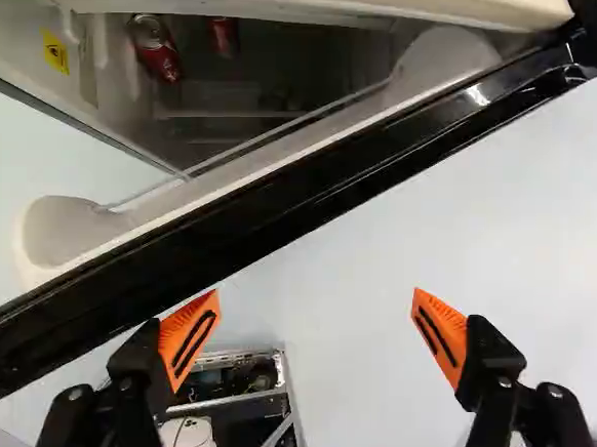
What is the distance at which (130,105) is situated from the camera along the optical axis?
0.391m

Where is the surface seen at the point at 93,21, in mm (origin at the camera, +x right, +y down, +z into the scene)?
(-237, -235, 306)

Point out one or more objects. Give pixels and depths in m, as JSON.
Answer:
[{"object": "red can", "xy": [155, 49], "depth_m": 0.398}]

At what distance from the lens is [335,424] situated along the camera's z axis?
38.22 inches

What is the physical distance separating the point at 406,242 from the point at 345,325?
434 millimetres

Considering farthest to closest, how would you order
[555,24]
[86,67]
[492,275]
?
[492,275], [86,67], [555,24]

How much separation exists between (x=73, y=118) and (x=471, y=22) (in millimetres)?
383

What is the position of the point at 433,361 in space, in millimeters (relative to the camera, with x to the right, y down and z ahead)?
(624, 638, 1047)

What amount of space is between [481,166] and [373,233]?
0.595 meters

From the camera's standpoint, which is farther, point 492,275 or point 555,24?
point 492,275

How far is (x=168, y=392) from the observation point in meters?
0.120

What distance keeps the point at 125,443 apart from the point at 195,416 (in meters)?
0.676

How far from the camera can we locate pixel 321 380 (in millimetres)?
958

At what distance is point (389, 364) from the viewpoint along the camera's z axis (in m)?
1.008

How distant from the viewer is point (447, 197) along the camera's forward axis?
1038 mm

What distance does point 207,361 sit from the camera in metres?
0.846

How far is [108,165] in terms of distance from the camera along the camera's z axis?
32.59 inches

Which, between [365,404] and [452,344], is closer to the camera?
[452,344]
